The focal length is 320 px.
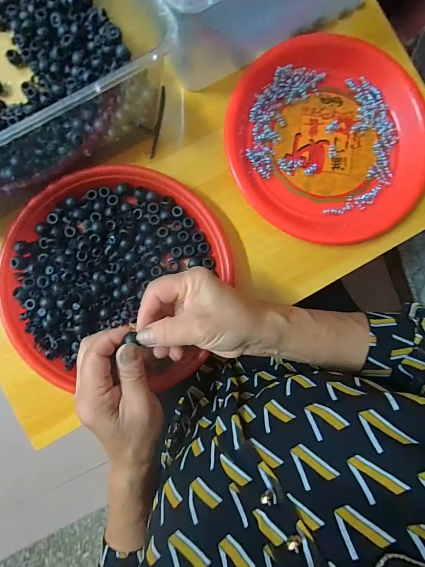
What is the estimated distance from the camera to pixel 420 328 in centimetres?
29.9

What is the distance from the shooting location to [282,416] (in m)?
0.230

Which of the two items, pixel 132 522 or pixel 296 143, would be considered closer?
pixel 132 522

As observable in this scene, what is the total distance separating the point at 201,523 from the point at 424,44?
1176 mm

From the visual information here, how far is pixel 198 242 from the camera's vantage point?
1.126 feet

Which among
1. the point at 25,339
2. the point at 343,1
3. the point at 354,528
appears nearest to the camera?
the point at 354,528

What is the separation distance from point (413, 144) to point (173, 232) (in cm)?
29.2

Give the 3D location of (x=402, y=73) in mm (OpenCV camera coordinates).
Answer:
(213, -237, 354)

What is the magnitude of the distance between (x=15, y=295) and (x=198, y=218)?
20.6cm

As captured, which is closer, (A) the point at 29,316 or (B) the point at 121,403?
(B) the point at 121,403

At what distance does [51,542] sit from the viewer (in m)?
0.852

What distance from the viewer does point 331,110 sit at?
0.369 m

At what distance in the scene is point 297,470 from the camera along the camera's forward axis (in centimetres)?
21.3

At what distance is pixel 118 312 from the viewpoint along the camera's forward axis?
34.1cm

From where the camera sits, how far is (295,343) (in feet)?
0.923

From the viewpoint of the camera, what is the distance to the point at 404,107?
36.1cm

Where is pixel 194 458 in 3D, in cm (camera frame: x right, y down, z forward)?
(-1.4, 13.4, 24.8)

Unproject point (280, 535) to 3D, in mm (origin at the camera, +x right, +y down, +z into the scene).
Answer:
(39, 148, 193)

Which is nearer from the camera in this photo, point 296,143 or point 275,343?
point 275,343

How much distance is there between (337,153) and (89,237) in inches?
11.70

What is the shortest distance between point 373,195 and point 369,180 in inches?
0.77

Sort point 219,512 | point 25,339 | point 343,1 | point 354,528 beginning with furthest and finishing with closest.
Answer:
point 343,1 → point 25,339 → point 219,512 → point 354,528
